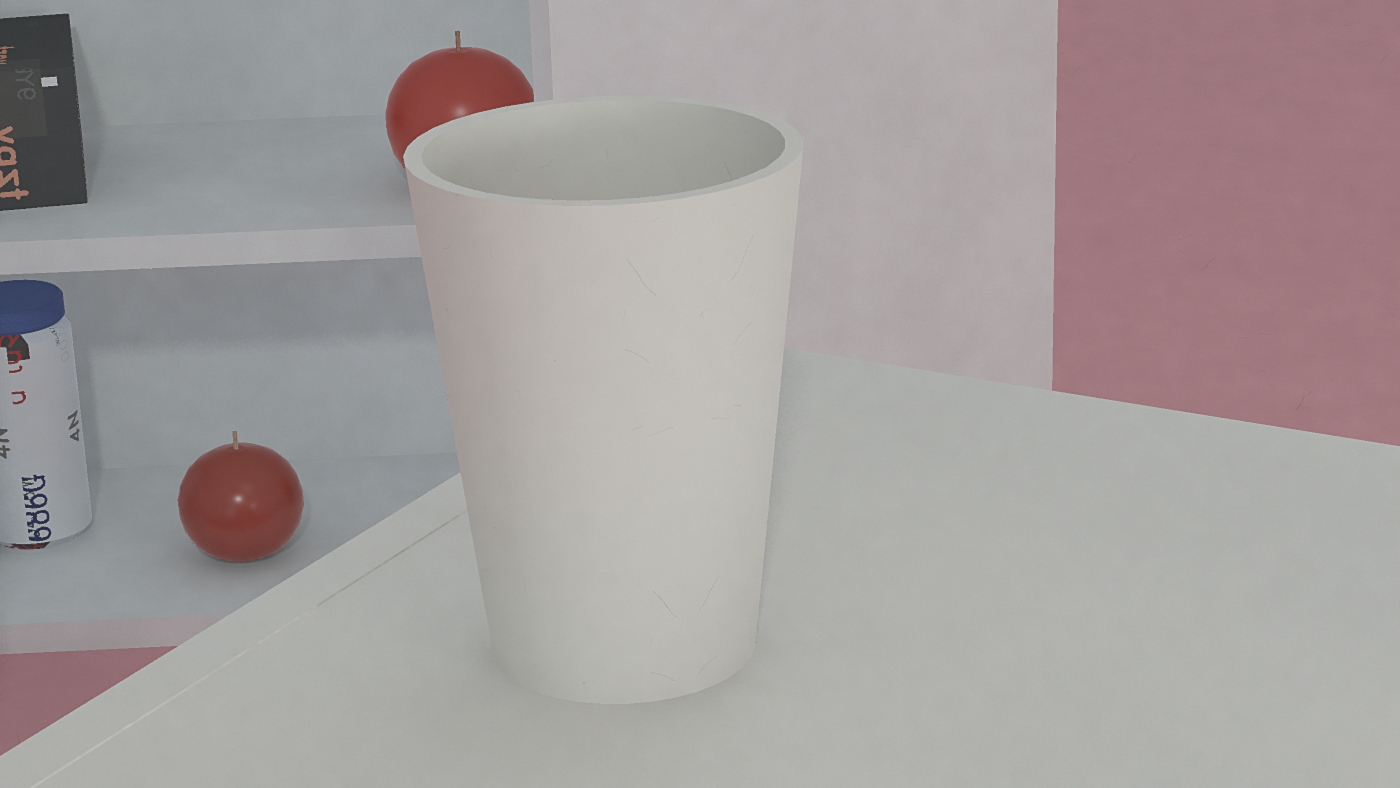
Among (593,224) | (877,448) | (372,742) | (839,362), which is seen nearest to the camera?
(593,224)

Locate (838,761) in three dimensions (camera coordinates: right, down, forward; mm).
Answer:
(23, 60, 479)

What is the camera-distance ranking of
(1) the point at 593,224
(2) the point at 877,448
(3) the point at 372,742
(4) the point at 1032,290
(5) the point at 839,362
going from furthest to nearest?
1. (4) the point at 1032,290
2. (5) the point at 839,362
3. (2) the point at 877,448
4. (3) the point at 372,742
5. (1) the point at 593,224

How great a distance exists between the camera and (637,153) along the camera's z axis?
1.707ft

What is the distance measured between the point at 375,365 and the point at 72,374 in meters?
0.192

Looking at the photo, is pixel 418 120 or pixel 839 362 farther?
pixel 418 120

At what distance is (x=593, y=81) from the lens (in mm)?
1273

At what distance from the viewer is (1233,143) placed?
2402 millimetres

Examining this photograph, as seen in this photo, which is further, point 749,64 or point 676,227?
point 749,64

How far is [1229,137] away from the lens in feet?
7.938

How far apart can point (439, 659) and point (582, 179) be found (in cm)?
8.9

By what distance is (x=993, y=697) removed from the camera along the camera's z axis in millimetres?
499

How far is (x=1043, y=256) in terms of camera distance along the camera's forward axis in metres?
1.489

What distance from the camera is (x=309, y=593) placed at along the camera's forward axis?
21.49 inches

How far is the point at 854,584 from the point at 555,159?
3.83 inches

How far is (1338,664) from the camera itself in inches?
19.96

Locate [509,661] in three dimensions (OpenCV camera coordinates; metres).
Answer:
(-0.033, 0.046, 0.508)

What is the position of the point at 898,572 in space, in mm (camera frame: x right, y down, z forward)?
(37, 33, 548)

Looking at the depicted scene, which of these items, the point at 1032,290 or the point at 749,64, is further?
the point at 1032,290

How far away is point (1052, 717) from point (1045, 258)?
1.014 metres

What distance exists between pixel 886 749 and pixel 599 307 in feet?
0.287

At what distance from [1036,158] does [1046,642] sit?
0.968 m

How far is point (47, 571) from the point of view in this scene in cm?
161.4
